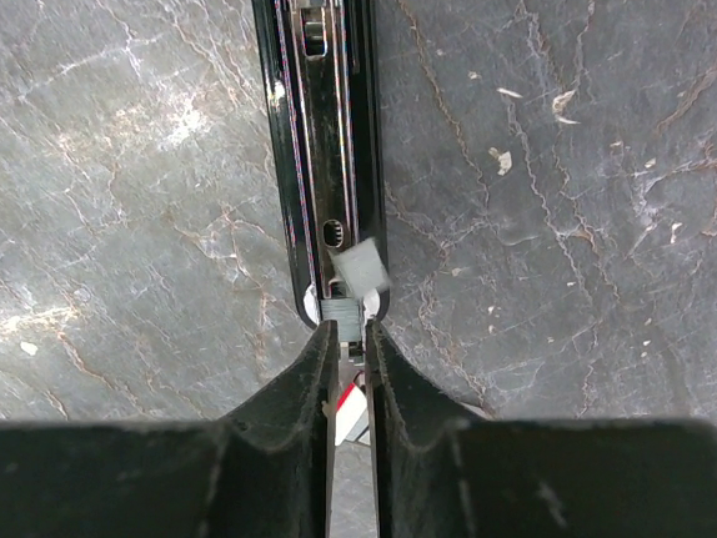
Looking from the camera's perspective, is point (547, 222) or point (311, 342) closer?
point (311, 342)

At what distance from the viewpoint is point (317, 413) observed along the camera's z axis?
0.085 meters

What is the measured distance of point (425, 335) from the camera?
0.208 meters

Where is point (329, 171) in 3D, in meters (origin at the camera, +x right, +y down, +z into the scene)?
(-0.008, -0.028, 0.139)

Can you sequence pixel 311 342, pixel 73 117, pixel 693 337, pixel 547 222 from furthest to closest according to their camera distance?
pixel 693 337
pixel 547 222
pixel 73 117
pixel 311 342

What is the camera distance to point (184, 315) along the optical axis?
197mm

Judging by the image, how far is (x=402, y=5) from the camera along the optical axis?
137 millimetres

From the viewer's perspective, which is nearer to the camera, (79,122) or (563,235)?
(79,122)

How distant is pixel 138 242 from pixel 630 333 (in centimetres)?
20.7

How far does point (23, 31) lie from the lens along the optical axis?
0.136 metres

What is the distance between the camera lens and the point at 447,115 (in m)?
0.155

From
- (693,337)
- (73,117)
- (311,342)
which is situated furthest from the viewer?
(693,337)

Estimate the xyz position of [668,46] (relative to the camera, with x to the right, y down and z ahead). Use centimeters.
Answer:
(9.4, -6.7, 14.6)

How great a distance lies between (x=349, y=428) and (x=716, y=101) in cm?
18.6

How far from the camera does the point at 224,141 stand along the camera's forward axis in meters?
0.157

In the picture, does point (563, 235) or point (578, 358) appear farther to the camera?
point (578, 358)

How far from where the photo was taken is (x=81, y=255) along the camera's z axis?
0.585ft

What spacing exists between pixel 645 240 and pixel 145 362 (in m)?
0.210

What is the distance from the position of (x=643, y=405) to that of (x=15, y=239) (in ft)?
0.936

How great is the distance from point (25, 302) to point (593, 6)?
223mm

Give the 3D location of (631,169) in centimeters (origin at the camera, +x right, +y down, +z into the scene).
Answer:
(9.5, -3.5, 16.8)

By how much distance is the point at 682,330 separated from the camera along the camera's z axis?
0.213 m

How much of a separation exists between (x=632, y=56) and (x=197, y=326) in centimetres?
18.1
